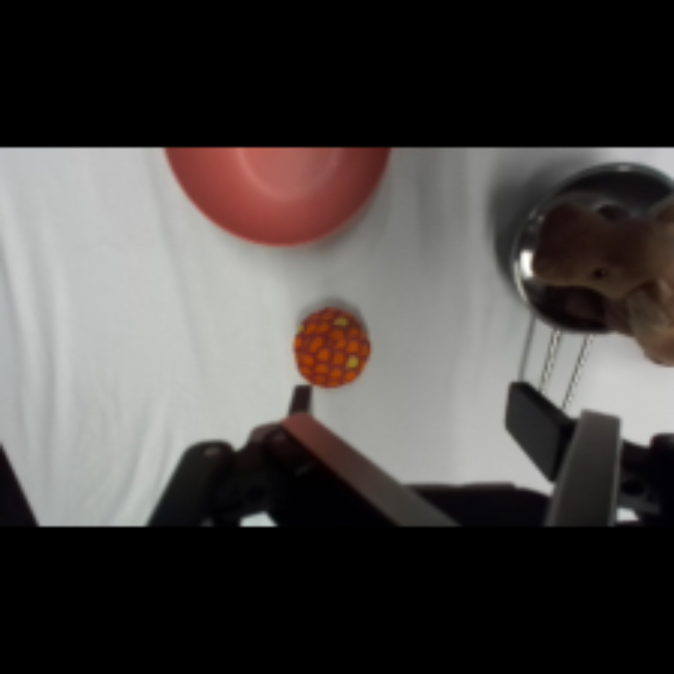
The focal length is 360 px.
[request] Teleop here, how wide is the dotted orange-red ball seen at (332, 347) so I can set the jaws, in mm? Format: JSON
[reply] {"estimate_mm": 66}
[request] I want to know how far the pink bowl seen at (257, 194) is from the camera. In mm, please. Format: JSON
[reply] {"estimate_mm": 328}
